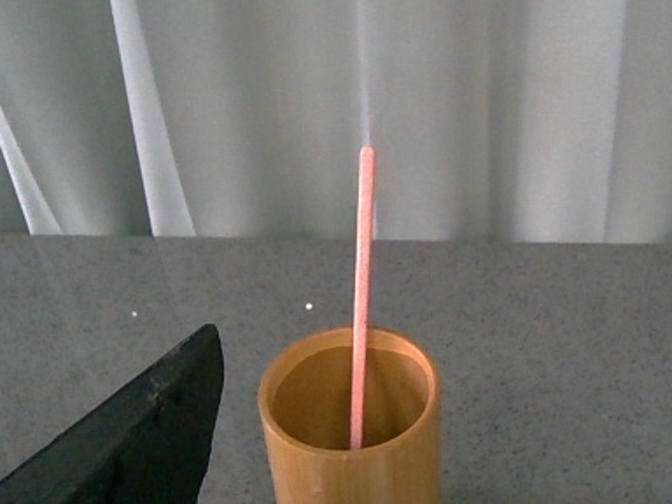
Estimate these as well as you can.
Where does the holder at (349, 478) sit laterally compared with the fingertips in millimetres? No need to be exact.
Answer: Around 45 mm left.
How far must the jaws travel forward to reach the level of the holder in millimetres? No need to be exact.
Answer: Estimated 112 mm.
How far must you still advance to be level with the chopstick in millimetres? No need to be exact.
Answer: 193 mm more.
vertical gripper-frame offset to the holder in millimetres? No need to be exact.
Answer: Move 176 mm down.
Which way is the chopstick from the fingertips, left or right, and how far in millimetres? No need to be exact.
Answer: It comes to 46 mm left.
